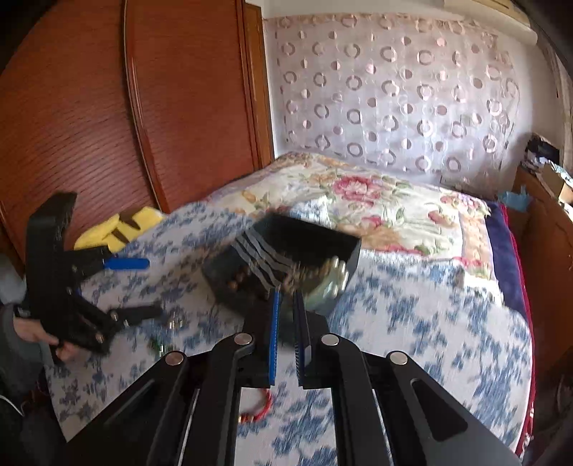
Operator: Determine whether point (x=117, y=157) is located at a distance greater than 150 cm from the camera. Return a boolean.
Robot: False
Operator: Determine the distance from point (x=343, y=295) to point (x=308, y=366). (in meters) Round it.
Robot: That's roughly 0.18 m.
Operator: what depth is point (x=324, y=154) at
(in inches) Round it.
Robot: Approximately 81 in.
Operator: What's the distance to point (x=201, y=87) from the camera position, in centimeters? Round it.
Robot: 84 cm from the camera.
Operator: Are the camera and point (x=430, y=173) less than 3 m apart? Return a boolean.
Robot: True
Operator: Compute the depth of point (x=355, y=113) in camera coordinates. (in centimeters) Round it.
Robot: 166 cm, roughly.
